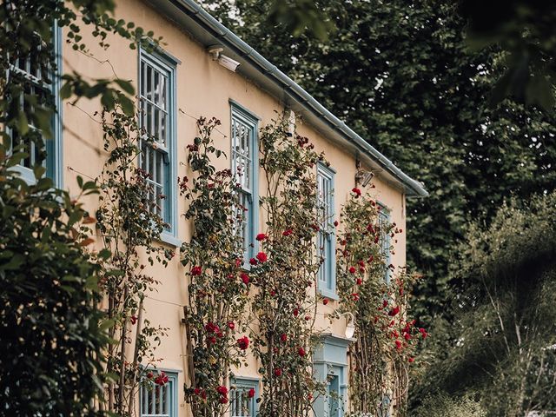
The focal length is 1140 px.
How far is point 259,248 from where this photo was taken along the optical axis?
14531 mm

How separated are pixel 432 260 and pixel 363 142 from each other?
363 inches

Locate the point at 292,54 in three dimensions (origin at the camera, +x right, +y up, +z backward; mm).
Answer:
(385, 4143, -30734)

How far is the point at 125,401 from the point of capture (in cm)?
1025

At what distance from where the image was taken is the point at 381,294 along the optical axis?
62.8ft

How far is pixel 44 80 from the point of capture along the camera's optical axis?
7758mm

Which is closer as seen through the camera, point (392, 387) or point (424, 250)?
point (392, 387)

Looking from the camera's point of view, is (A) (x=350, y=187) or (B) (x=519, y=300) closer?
(A) (x=350, y=187)

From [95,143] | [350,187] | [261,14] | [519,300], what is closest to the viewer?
[95,143]

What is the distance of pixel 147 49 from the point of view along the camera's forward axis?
26.9ft

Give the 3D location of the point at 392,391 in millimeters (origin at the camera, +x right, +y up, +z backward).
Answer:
(2008, -3215, -20109)

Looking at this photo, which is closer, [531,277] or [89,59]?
[89,59]

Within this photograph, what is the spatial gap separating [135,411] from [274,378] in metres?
4.11

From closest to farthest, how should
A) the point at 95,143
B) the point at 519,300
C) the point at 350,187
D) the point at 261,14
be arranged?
the point at 95,143 → the point at 350,187 → the point at 519,300 → the point at 261,14

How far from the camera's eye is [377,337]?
62.5 ft

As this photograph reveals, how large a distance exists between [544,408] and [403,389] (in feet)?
13.4

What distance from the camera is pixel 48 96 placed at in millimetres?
7602

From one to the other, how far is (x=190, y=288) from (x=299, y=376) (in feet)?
10.6

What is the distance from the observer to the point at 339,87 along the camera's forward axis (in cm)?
2994

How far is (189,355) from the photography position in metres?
12.0

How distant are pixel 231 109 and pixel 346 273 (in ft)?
17.1

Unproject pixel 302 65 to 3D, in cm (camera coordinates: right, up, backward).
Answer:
(64, 369, -2955)

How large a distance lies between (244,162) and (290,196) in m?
1.10
